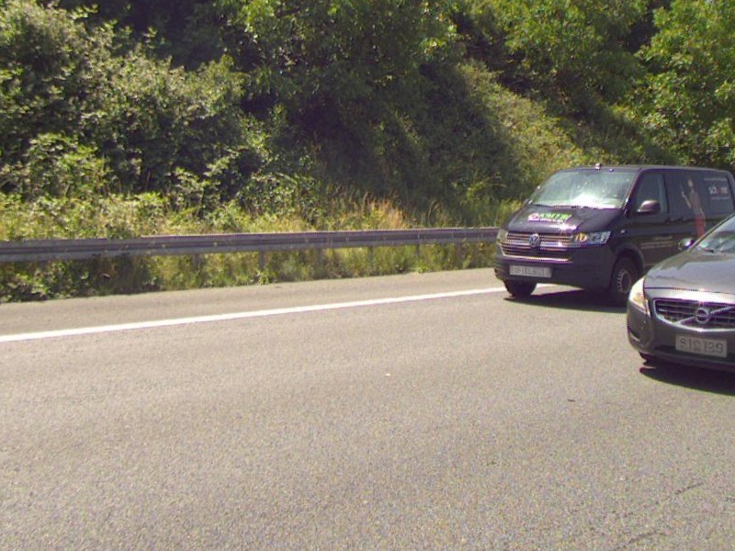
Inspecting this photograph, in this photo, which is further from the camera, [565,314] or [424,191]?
[424,191]

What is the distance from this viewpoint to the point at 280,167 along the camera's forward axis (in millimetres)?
20637

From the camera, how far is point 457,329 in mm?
10180

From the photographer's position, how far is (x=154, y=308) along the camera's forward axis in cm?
1147

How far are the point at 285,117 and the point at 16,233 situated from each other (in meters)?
9.38

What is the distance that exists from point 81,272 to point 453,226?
8.44 meters

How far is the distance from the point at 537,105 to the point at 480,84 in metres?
2.35

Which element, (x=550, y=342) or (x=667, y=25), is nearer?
(x=550, y=342)

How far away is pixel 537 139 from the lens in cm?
2925

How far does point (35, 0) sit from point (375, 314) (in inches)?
557

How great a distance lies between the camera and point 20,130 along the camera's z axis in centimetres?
1631

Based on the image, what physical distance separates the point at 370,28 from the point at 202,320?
48.4ft

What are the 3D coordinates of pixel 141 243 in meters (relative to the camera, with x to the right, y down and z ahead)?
(-3.50, -0.47, 13.96)

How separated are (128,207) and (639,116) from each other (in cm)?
2792

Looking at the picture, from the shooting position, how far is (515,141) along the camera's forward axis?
92.9ft

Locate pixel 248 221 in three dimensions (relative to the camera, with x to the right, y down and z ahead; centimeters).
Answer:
(-229, -98, 1736)

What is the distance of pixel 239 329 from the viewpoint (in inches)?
386

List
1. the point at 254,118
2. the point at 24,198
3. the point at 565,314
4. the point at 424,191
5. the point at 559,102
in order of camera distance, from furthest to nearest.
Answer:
the point at 559,102 → the point at 424,191 → the point at 254,118 → the point at 24,198 → the point at 565,314

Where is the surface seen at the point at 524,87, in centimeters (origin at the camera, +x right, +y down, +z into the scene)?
(577, -672, 3395)

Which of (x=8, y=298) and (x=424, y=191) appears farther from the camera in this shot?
(x=424, y=191)

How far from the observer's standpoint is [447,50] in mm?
29278

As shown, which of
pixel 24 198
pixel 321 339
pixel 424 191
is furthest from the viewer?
pixel 424 191

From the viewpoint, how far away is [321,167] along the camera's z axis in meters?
22.8
